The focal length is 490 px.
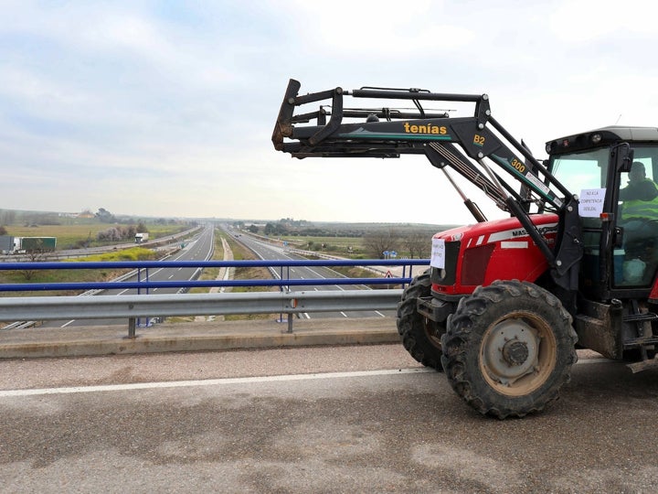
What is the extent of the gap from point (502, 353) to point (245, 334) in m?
3.53

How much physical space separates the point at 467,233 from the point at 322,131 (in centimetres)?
170

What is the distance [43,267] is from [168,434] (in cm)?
337

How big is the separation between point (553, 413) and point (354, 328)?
3114mm

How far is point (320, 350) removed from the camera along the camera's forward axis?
6449 mm

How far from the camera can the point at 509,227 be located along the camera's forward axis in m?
4.73

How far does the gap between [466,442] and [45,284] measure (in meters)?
5.46

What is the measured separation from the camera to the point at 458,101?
4742 millimetres

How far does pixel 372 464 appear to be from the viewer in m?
3.39

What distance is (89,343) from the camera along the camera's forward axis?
613 centimetres

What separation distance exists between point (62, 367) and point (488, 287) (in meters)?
4.79

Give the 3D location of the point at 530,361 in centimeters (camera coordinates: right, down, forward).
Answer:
(182, 103, 439)

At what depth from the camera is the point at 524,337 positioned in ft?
14.3

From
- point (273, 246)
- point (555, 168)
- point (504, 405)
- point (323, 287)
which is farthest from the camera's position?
point (273, 246)

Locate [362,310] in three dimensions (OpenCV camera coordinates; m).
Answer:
(0.48, 0.92, 7.05)

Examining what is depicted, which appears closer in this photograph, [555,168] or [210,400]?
[210,400]

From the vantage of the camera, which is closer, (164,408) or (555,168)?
(164,408)

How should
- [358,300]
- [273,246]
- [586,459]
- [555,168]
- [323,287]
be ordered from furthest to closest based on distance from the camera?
[273,246]
[323,287]
[358,300]
[555,168]
[586,459]

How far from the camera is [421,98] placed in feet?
15.6

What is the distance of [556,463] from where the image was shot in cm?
342

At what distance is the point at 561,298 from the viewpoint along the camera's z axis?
484cm

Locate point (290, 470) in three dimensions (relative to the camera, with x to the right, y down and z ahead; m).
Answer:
(-0.26, 1.52, 3.30)
